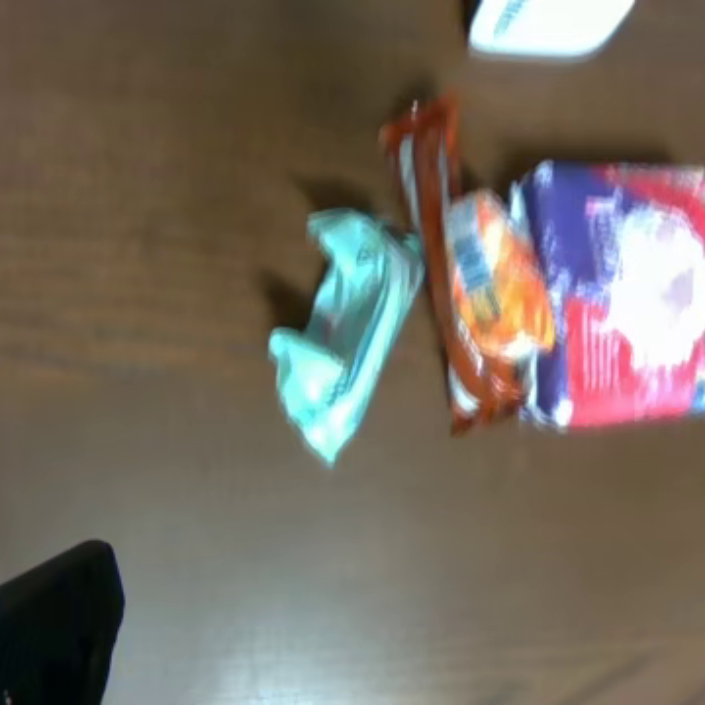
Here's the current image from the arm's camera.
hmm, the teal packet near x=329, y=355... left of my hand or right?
left

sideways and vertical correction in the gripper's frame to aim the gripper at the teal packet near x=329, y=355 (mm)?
left 41 mm, down 55 mm

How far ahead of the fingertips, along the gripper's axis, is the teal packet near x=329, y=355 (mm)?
187 mm

